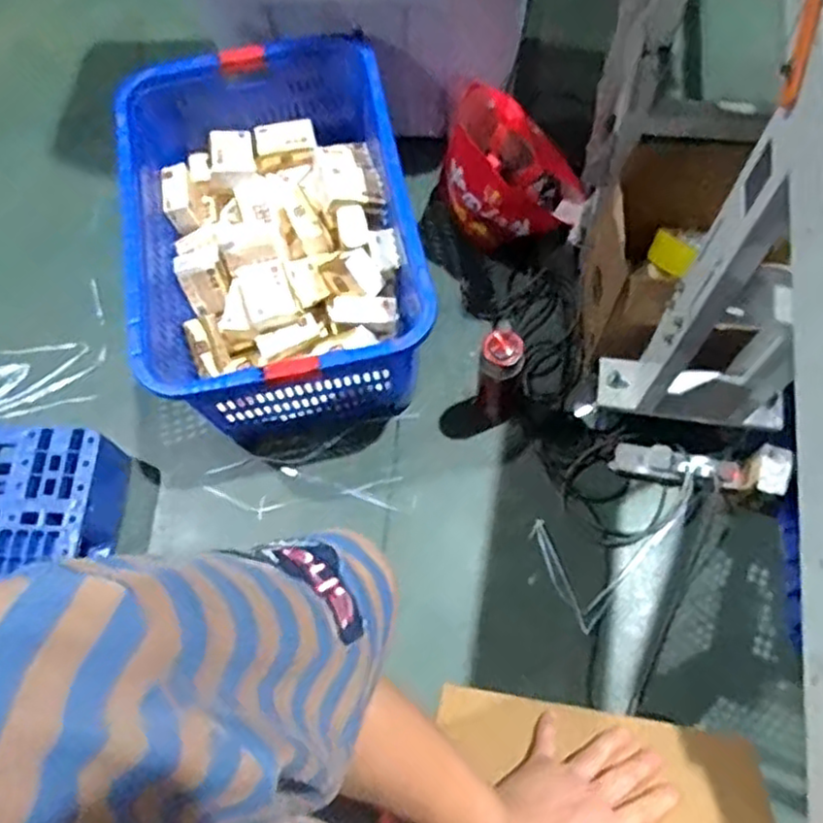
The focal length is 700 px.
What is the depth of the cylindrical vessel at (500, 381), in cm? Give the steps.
Edge pixels: (504, 327), (498, 421)
True size: about 17.6 cm
Apparent size = sqrt((504 - 498)^2 + (421 - 327)^2) = 94 px
Depth = focal length * true size / apparent size = 700 * 17.6 / 94 = 131.1 cm
